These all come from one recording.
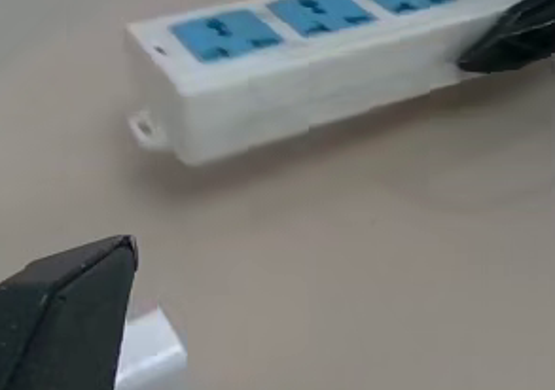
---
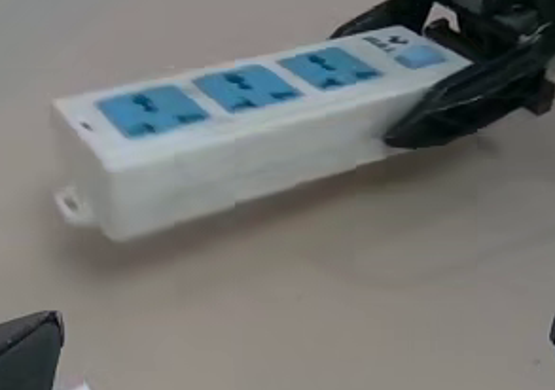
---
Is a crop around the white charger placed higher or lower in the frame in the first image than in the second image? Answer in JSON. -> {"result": "higher"}
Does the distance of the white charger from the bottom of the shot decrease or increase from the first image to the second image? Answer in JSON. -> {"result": "decrease"}
